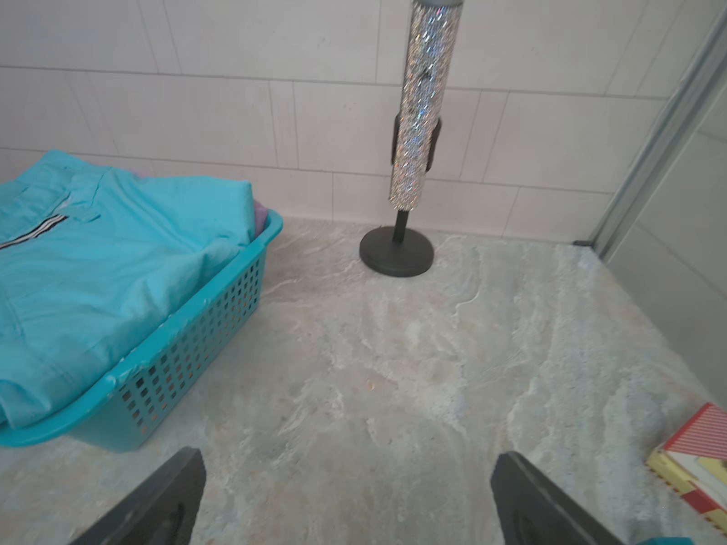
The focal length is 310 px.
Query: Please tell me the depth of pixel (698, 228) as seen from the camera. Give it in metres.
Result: 0.384 metres
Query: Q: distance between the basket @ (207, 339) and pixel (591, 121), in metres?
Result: 0.561 metres
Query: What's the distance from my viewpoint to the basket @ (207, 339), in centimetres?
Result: 27.5 centimetres
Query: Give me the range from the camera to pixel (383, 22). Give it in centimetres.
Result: 40.3 centimetres
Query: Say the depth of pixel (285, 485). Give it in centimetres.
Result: 22.8 centimetres
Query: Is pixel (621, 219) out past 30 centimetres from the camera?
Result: yes
